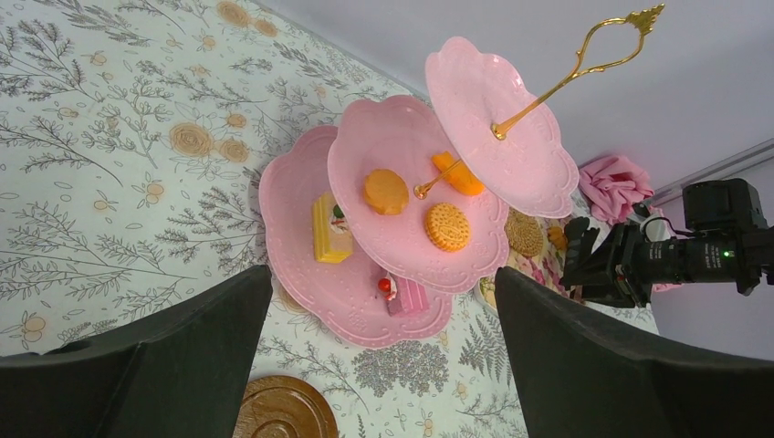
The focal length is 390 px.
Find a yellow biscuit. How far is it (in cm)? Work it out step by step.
Position in the image: (447, 225)
Opposite edges: (436, 204), (458, 249)
Span in the image = √((458 − 436)² + (249 − 204)²) = 50 px
Actual span ≈ 4.6 cm
Depth = focal length × actual span ÷ span in the image = 390 × 4.6 ÷ 50 = 35.9 cm
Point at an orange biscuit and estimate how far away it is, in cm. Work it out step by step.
Position in the image: (385, 192)
Opposite edges: (364, 192), (408, 192)
Span in the image = 408 − 364 = 44 px
Actual span ≈ 3.9 cm
Depth = focal length × actual span ÷ span in the image = 390 × 3.9 ÷ 44 = 34.6 cm
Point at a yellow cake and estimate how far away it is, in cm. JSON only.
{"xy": [334, 244], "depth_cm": 37.9}
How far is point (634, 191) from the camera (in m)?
0.78
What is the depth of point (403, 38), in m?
0.58
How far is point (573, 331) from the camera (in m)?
0.09
